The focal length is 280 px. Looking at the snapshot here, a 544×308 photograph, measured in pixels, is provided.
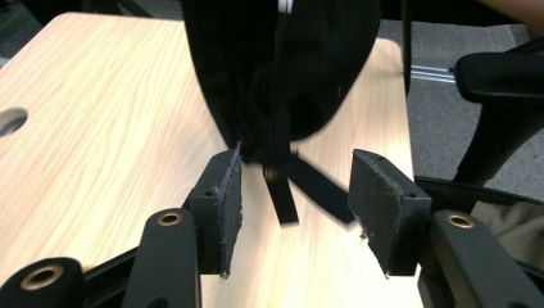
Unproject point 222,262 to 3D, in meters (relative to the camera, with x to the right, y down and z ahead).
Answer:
(-0.014, 0.030, 0.078)

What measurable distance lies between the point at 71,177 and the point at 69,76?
18.4 cm

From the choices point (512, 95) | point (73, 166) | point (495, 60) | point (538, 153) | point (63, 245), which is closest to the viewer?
point (63, 245)

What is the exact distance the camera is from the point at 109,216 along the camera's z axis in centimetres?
29.3

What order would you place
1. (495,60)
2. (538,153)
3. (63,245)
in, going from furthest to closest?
(538,153), (495,60), (63,245)

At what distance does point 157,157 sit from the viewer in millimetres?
331

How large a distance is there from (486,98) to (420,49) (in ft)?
4.295

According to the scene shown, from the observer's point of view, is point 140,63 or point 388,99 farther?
point 140,63

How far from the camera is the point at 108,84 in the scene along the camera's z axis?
400 mm

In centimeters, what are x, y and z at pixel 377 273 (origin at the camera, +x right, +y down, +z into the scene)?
(9.8, 11.1, 25.8)

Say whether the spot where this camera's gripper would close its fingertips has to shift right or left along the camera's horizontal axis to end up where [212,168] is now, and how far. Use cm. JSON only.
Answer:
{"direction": "left", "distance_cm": 2.9}

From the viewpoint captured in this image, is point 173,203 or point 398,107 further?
point 398,107

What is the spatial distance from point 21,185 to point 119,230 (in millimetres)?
139

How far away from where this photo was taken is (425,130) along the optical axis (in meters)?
1.185

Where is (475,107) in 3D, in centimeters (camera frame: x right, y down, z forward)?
(92.0, -21.3, 125.1)

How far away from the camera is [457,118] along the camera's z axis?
1.216 metres

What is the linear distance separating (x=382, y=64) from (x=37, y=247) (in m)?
0.477

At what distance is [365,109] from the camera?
1.193 ft

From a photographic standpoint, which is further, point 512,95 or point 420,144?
point 420,144

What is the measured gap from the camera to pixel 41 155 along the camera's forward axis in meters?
0.336

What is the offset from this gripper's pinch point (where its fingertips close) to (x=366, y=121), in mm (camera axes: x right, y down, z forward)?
(110, -49, 240)

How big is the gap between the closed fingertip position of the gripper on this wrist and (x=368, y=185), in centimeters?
3.2

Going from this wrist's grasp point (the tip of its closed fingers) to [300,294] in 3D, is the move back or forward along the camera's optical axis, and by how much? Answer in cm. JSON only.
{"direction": "forward", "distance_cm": 13.6}

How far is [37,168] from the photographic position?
0.326 metres

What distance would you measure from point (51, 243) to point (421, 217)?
0.341m

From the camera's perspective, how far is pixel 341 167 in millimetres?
319

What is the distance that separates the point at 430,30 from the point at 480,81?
4.802 ft
